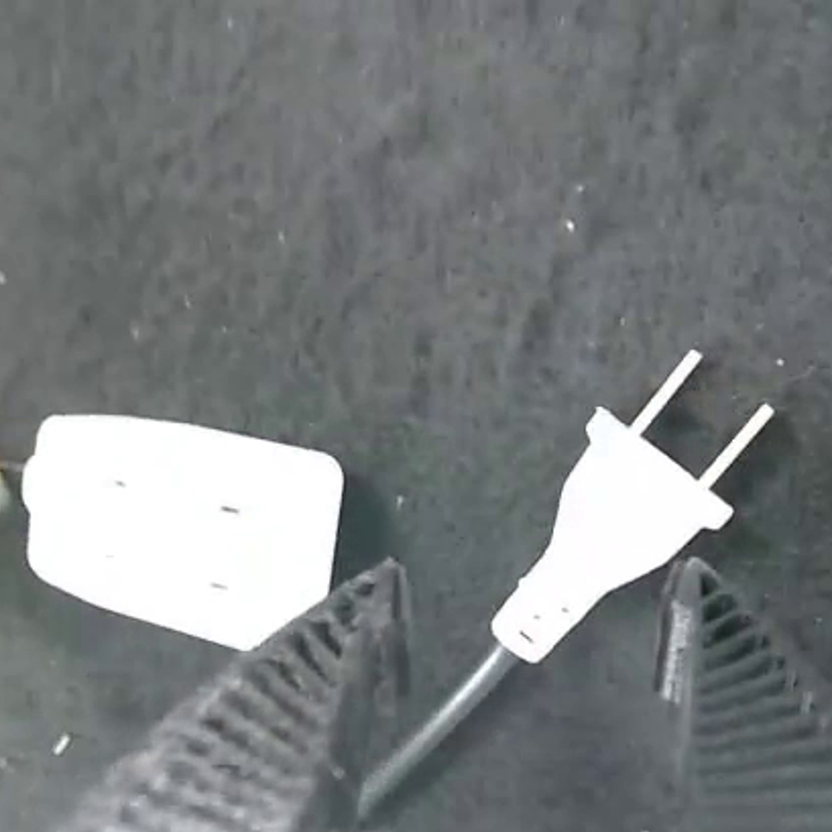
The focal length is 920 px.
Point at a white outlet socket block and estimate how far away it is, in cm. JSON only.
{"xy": [180, 525], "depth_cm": 14.4}
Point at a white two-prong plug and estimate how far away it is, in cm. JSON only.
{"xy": [629, 517], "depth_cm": 13.9}
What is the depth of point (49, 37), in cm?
16.3
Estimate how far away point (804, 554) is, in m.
0.139
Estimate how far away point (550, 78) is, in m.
0.142
